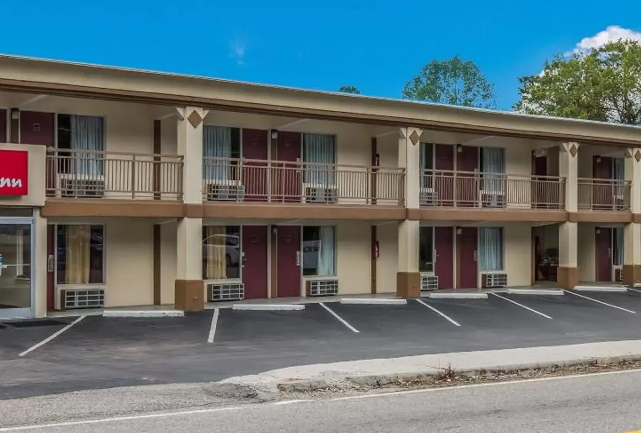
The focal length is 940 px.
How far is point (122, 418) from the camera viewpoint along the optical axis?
10.9 meters

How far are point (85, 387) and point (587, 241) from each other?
28849 mm

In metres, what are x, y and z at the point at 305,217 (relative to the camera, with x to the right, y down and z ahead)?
(-0.43, 0.01, 26.90)

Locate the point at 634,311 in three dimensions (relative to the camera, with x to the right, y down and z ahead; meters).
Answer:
(9.02, 2.67, 28.32)

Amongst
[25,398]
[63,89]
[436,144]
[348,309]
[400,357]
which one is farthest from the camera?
[436,144]

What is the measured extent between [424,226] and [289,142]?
6174mm

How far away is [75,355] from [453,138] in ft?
61.9

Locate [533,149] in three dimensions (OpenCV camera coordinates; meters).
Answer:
(7.90, -2.54, 35.64)

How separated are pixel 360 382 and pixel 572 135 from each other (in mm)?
23521

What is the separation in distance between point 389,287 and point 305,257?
3.43 meters

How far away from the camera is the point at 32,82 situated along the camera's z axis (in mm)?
21864

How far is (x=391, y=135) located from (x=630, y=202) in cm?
1179

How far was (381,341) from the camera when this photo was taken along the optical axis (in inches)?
778

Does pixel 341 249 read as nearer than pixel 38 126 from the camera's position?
No

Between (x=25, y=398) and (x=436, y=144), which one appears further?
(x=436, y=144)

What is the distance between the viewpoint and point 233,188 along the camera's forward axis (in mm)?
27160

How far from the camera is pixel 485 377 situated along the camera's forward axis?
14922 millimetres

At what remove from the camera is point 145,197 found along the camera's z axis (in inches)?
990

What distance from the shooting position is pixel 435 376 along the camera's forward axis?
14528mm

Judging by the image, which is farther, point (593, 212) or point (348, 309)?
point (593, 212)

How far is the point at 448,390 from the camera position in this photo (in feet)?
44.1

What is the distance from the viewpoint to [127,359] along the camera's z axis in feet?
54.2

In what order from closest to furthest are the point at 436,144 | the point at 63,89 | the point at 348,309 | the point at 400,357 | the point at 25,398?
1. the point at 25,398
2. the point at 400,357
3. the point at 63,89
4. the point at 348,309
5. the point at 436,144
